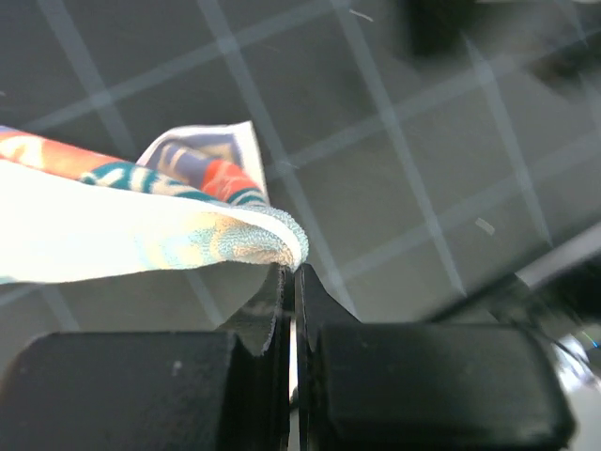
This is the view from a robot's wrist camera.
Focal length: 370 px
Measured from the camera, the closer of point (311, 311) and point (196, 305) is point (311, 311).
Measured from the camera, the closer of point (150, 354) and point (52, 321) is point (150, 354).
The camera sees point (141, 291) at a depth of 12 inches.
Seen from the camera, point (74, 102) lies at a depth of 11 inches.
